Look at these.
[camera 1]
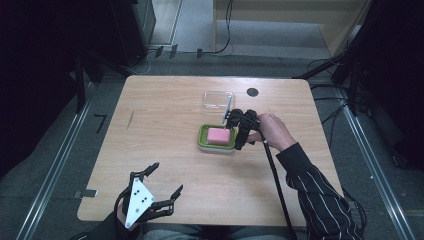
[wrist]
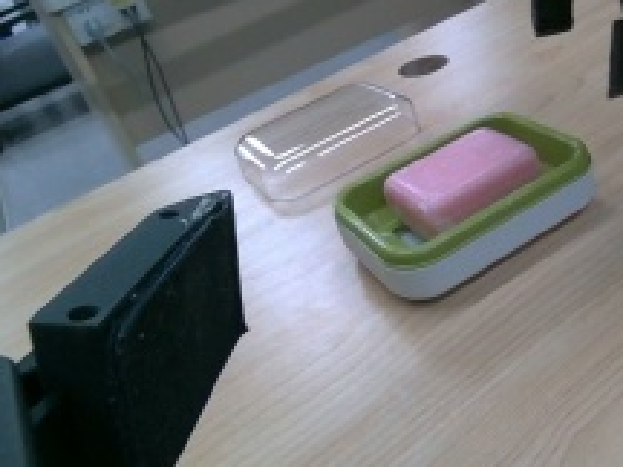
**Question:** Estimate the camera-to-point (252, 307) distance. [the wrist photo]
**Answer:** Depth: 36.6 centimeters.

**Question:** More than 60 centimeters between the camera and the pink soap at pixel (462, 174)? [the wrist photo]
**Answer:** no

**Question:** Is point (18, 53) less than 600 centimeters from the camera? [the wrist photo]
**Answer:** yes

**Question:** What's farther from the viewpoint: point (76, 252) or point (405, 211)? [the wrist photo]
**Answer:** Point (76, 252) is the farther one.

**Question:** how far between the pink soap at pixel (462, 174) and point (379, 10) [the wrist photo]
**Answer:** roughly 140.6 centimeters

